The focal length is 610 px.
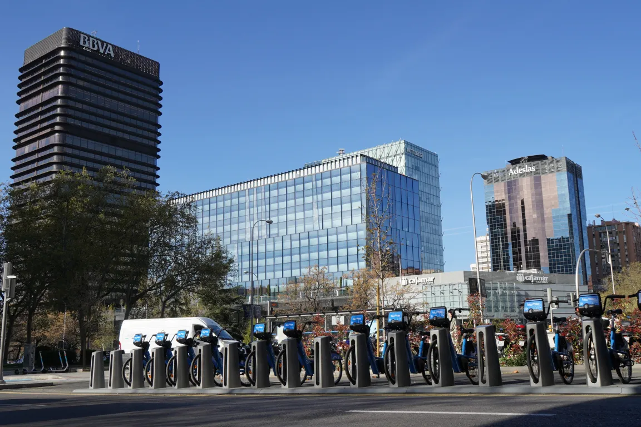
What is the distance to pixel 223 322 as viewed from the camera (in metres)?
55.5

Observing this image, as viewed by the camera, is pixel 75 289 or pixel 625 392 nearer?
pixel 625 392

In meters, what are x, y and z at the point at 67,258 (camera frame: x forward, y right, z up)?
(39.03, -16.28, -2.91)

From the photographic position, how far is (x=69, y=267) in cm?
3984

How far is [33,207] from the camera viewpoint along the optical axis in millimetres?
41625

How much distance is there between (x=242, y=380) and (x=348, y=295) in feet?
193

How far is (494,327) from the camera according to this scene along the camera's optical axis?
9906 millimetres

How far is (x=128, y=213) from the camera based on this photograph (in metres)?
41.7

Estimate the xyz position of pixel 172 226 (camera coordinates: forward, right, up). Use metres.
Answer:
(42.78, -10.44, -0.88)

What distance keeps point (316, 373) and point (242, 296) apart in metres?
49.0

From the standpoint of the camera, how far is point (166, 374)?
52.7 feet

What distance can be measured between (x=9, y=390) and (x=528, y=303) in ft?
57.2

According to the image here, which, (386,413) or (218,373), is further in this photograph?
(218,373)

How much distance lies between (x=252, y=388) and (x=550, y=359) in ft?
20.9

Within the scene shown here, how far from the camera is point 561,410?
20.9 feet

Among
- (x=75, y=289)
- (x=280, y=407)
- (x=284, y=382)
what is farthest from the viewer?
(x=75, y=289)

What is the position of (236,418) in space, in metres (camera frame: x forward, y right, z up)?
(7.33, -1.01, -2.47)

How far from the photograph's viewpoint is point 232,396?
11.9m

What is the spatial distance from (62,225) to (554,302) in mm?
36723

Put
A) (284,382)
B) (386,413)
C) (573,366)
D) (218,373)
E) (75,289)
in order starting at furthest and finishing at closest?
(75,289) → (218,373) → (284,382) → (573,366) → (386,413)

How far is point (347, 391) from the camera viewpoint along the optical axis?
11.0 metres

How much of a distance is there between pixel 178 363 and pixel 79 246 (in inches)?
1095
